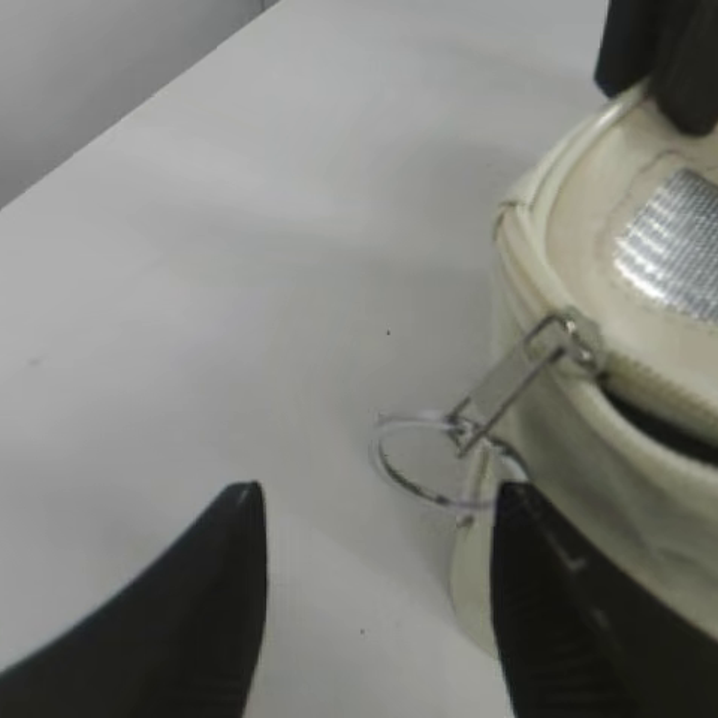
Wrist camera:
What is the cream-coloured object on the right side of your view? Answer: A zippered bag or case
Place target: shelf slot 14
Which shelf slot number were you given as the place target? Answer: The place target is shelf slot 14.
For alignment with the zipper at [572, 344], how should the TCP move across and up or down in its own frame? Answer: right 3.0 cm; up 3.4 cm
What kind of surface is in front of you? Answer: A plain white surface
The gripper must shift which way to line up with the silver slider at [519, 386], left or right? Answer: right
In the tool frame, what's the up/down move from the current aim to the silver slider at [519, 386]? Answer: up 2.1 cm
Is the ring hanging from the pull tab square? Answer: No, it's round
